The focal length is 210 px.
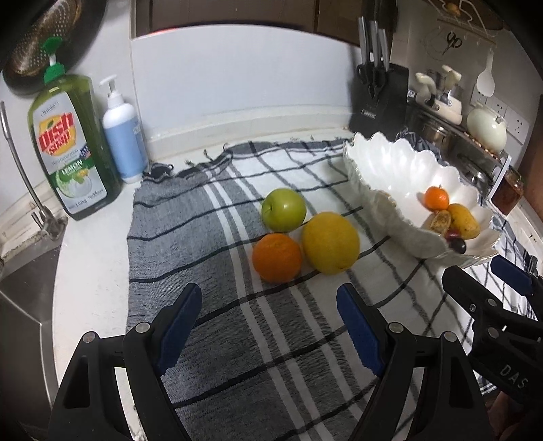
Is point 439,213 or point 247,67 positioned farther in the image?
point 247,67

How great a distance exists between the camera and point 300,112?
0.429 m

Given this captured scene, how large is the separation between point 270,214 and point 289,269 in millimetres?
64

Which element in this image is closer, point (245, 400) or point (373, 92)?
point (245, 400)

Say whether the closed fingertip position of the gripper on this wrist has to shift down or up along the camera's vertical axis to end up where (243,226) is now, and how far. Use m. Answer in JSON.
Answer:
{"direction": "up", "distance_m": 0.040}

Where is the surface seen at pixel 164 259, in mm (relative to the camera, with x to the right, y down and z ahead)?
(-111, 30, 200)

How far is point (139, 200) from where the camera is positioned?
24.7cm

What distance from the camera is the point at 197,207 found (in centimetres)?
25.9

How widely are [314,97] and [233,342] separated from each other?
0.515 metres

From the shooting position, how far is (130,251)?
197mm

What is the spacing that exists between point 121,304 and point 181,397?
11.1 cm

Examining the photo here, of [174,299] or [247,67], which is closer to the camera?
[174,299]

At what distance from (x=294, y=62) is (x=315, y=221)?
0.377 meters

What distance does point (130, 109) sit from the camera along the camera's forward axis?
22.3 centimetres

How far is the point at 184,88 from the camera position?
28.9cm

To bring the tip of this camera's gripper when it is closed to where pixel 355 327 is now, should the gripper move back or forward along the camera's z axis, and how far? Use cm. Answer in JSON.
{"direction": "back", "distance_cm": 4.8}

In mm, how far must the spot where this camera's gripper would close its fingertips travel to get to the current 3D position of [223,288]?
72

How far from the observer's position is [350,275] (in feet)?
0.659

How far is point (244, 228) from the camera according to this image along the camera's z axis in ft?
0.784

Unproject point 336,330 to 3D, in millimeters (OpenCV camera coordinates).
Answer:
(59, 88, 162)

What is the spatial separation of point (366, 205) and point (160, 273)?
236 millimetres

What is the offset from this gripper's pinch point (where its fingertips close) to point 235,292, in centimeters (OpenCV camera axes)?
(-3.1, 2.2, 5.4)

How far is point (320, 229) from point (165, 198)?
21.0 cm

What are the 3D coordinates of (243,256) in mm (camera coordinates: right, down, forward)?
(-27, 27, 212)

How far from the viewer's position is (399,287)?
0.190 metres

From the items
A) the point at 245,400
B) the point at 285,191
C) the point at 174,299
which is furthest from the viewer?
the point at 285,191

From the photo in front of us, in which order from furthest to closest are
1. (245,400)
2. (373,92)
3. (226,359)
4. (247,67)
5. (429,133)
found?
(429,133), (373,92), (247,67), (226,359), (245,400)
